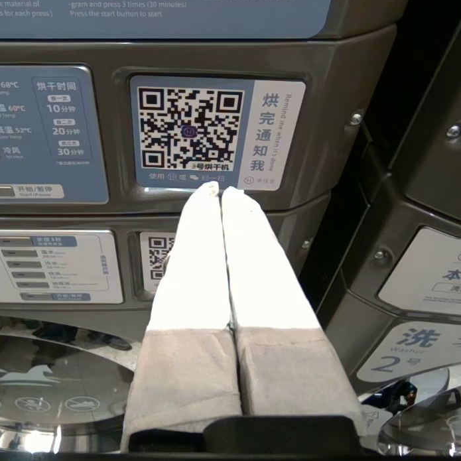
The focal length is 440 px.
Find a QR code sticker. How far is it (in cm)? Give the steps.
Pixel: (190, 117)
Edges: (139, 127), (239, 130)
Apparent size = √((239 - 139)² + (130 - 127)²) = 100 px
True size ≈ 6.0 cm
Depth = focal length × true size / apparent size = 440 × 6.0 / 100 = 26.4 cm
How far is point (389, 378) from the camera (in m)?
0.53
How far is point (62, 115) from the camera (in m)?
0.25
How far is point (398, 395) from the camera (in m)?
0.57
